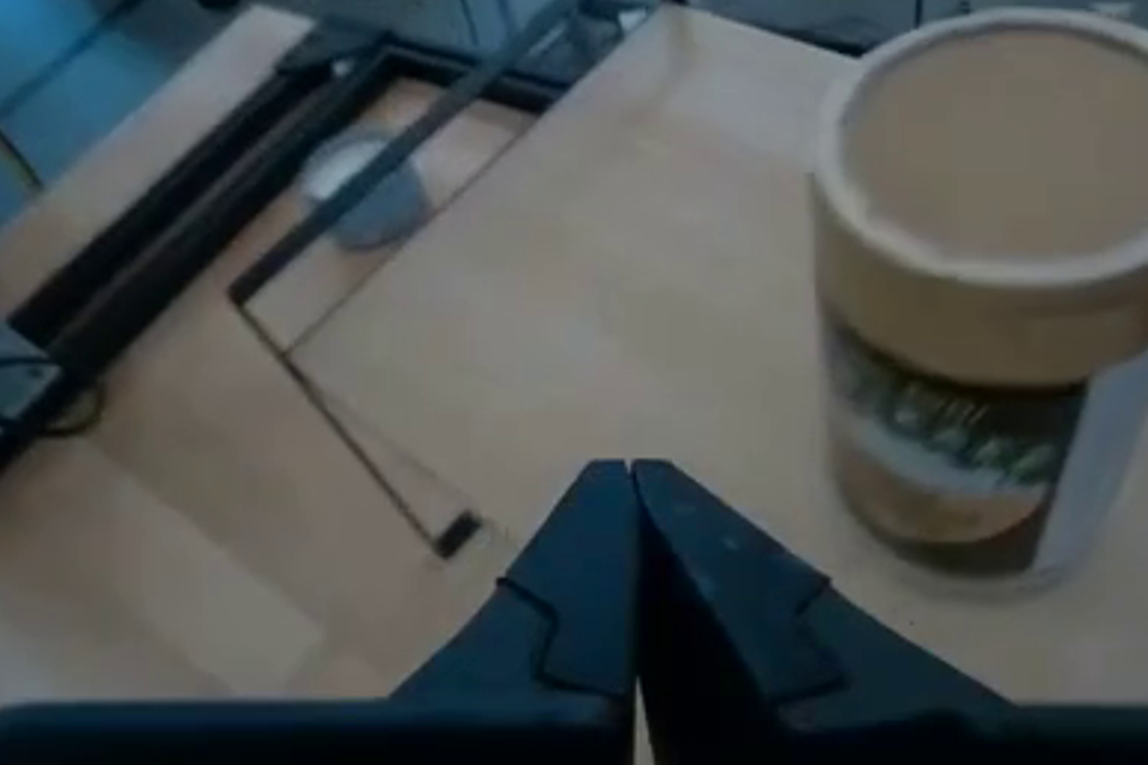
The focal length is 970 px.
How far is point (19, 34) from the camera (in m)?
2.823
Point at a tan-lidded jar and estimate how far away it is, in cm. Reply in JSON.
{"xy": [1036, 144], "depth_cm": 15.4}
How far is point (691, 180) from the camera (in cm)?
31.4
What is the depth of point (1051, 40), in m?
0.154
